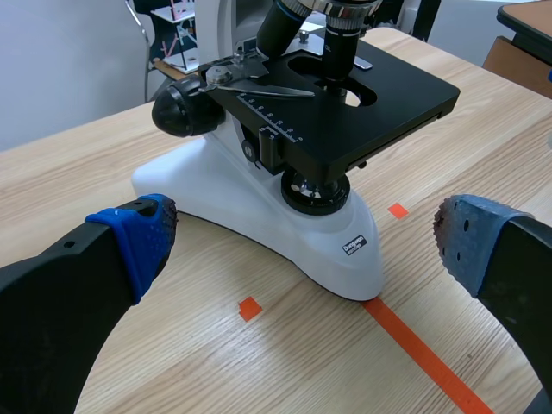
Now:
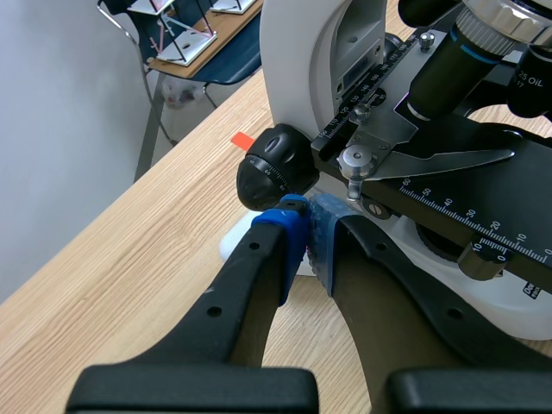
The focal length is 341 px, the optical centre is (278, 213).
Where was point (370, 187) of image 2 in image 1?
[222, 95]
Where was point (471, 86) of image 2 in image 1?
[285, 37]
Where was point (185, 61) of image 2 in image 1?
[186, 70]
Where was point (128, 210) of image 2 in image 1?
[74, 139]
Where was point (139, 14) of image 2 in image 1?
[159, 18]
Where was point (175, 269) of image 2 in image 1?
[93, 190]
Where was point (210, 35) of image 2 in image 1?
hidden
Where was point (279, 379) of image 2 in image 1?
on the gripper
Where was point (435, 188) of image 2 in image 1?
[259, 101]
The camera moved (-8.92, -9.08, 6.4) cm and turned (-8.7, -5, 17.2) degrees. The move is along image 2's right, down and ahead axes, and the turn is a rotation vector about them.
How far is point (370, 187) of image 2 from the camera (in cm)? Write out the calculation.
Match in image 1: (222, 95)
Lens distortion: small
Corrected for the turn = (222, 95) rotated by (8.7, 5, -17.2) degrees = (208, 56)
Parallax in x = 208 - 370 = -162 px
Pixels from centre = 208 - 278 = -70 px
Depth = (focal length * move right - pixels from centre * move ahead) / parallax = (341 * (-8.92) - (-70) * 6.4) / (-162) = (-3041.72 - (-448)) / (-162) = -2593.72 / (-162) = 16.0 cm
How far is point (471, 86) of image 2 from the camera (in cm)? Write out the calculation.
Match in image 1: (285, 37)
Lens distortion: small
Corrected for the turn = (285, 37) rotated by (8.7, 5, -17.2) degrees = (251, -32)
Parallax in x = 251 - 471 = -220 px
Pixels from centre = 251 - 278 = -27 px
Depth = (focal length * move right - pixels from centre * move ahead) / parallax = (341 * (-8.92) - (-27) * 6.4) / (-220) = (-3041.72 - (-172.8)) / (-220) = -2868.92 / (-220) = 13.0 cm
